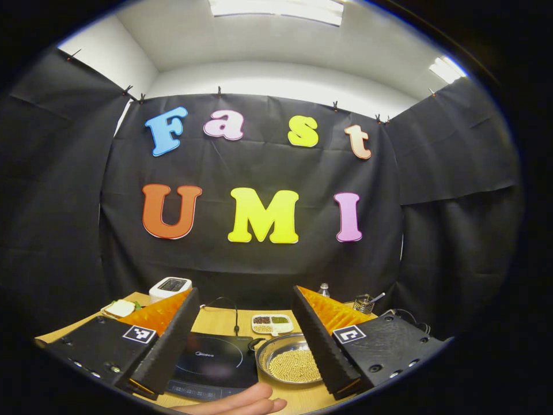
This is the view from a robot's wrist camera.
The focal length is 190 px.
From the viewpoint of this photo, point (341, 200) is 38 in away.
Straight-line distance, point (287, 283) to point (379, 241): 24 in.
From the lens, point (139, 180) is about 30 in away.
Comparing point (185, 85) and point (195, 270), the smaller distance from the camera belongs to point (195, 270).
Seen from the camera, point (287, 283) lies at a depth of 33 in.
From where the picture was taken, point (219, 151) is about 35 in away.
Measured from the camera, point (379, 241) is 37 in away.
